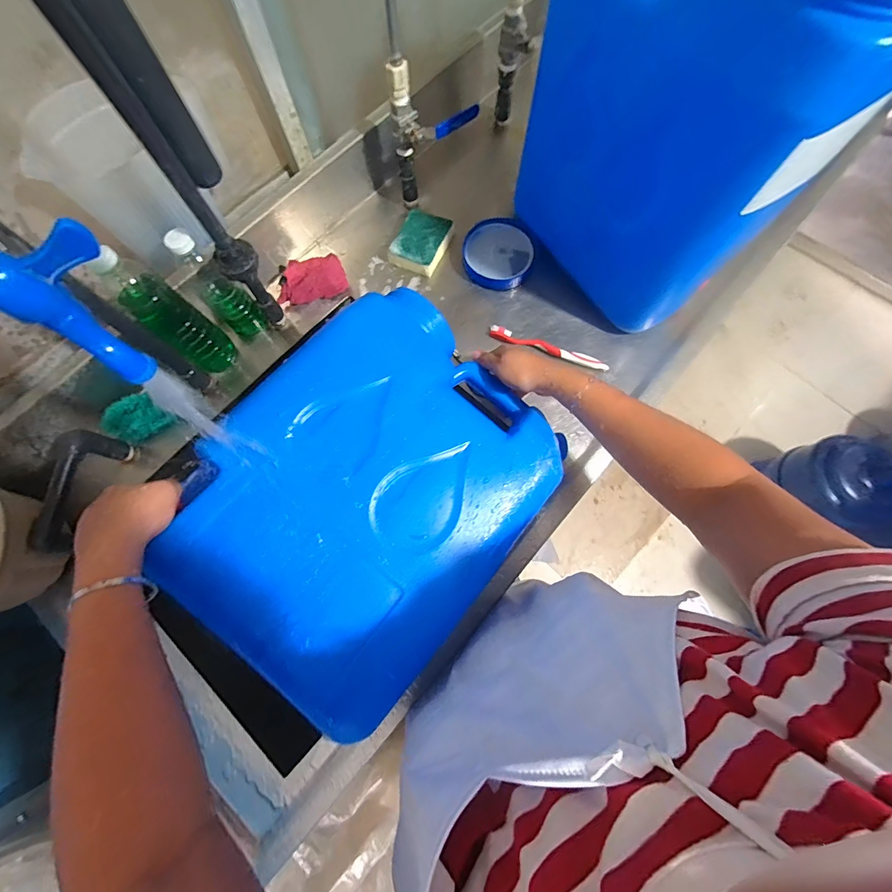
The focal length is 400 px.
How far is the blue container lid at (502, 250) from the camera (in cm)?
65.8
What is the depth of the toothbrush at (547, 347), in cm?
61.6
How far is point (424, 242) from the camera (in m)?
0.649
